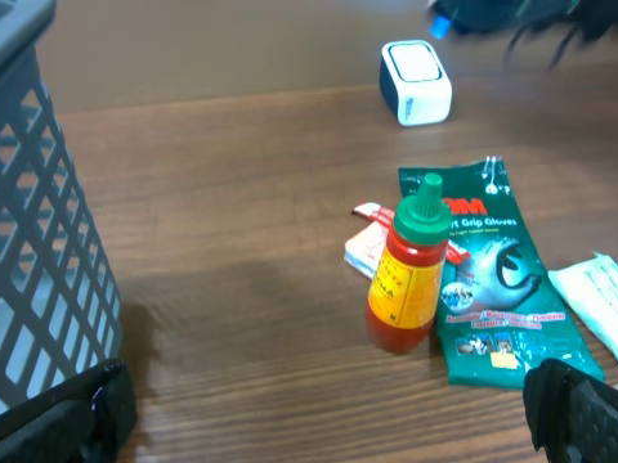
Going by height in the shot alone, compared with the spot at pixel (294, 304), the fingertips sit lower.
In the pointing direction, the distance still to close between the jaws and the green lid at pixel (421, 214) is 0.194 m.
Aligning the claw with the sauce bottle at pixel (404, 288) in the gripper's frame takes 0.053 m right and 0.108 m down.
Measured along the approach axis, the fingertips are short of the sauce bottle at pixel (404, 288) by 0.199 m.
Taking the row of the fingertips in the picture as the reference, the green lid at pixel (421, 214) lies above it.
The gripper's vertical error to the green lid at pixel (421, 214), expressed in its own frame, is 0.043 m down.
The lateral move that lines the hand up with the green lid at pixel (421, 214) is 0.059 m right.
